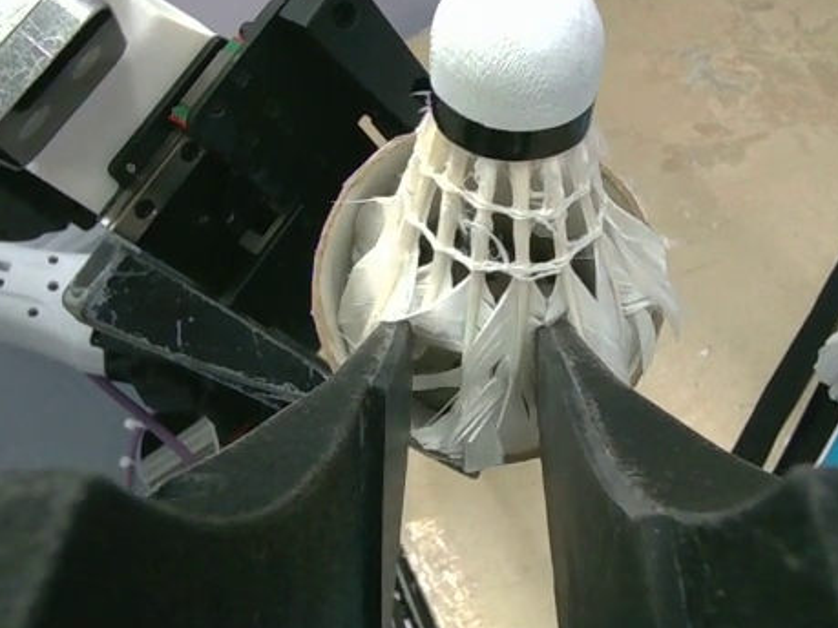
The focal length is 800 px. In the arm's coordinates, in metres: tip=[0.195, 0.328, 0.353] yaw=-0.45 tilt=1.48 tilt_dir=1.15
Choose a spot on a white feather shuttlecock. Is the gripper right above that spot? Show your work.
White feather shuttlecock: at (502, 247)
Where the gripper would land: (473, 330)
Error right in the picture ≈ 0.013 m
Error up in the picture ≈ 0.004 m
Picture right, in the arm's axes = (cos(yaw), sin(yaw)) = (cos(-0.45), sin(-0.45)) = (0.900, -0.435)
Picture up, in the arm's axes = (-sin(yaw), cos(yaw)) = (0.435, 0.900)
Move = error right × picture right + error up × picture up = 0.013 × (0.900, -0.435) + 0.004 × (0.435, 0.900) = (0.013, -0.002) m
New position = tip + move = (0.195, 0.328) + (0.013, -0.002) = (0.208, 0.326) m
Distance to move = √(0.013² + (-0.002)²) = 0.013 m
Lined up (within 0.02 m)? 0.013 < 0.02, so yes
